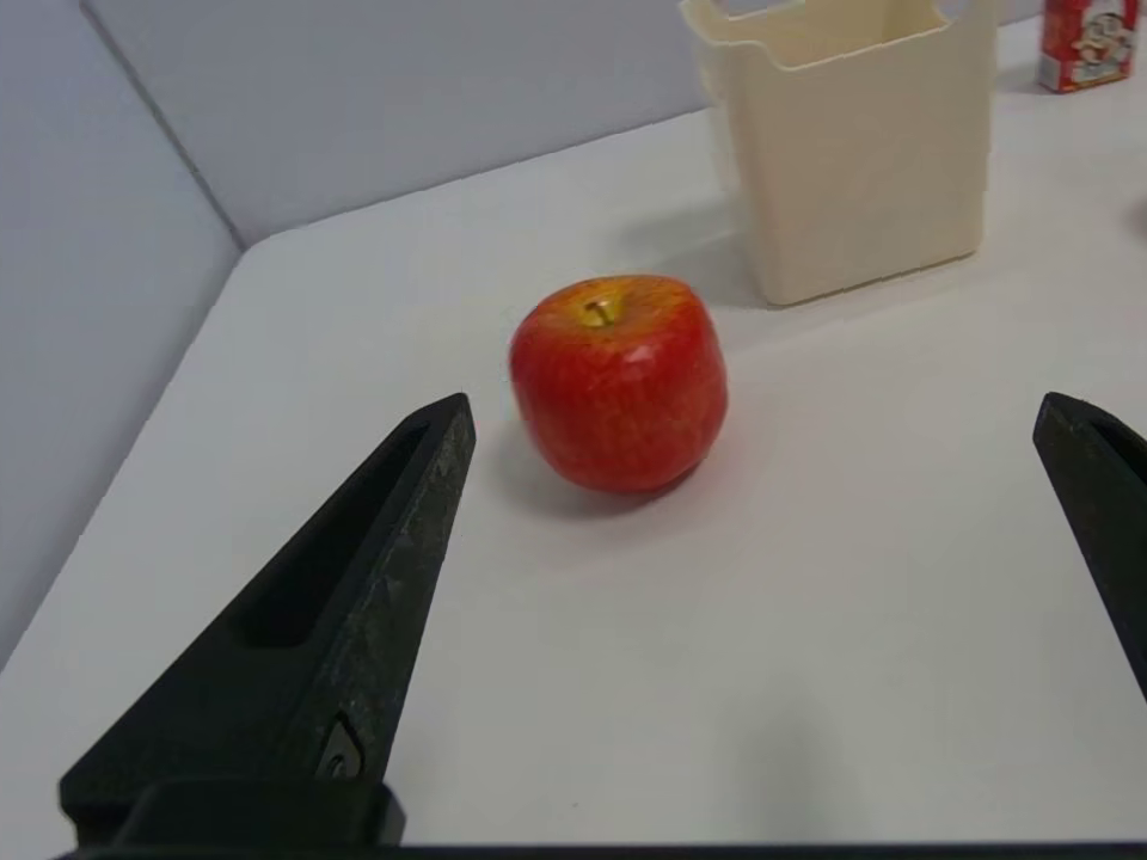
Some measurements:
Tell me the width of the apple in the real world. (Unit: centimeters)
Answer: 7
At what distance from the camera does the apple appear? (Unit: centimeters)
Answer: 24
